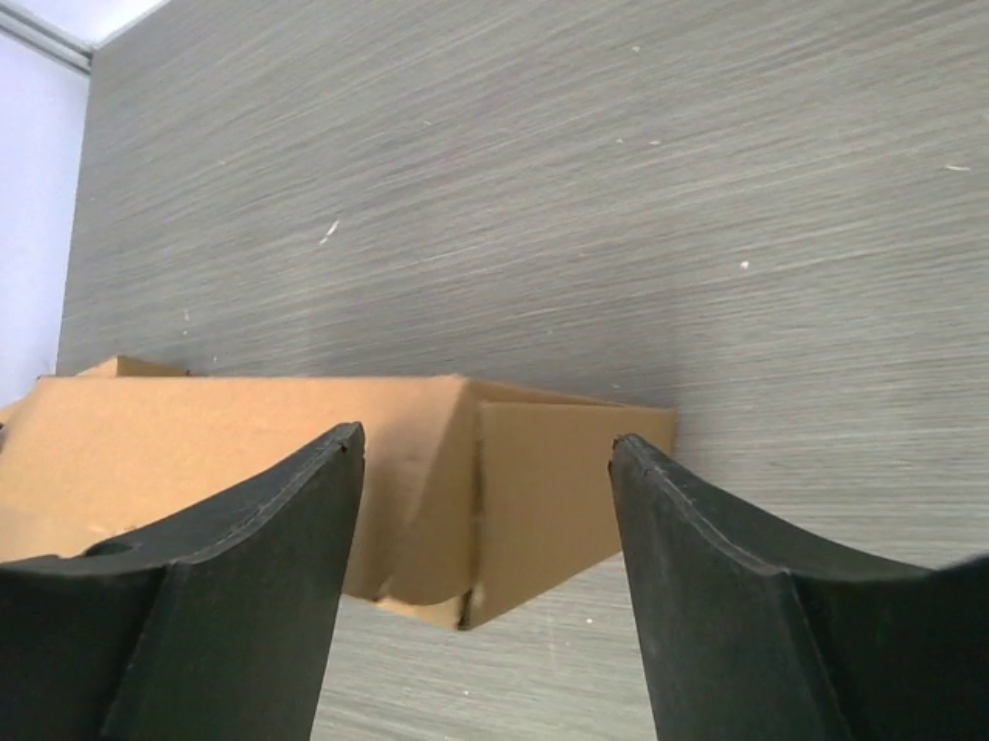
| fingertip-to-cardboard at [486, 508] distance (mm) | 21 |
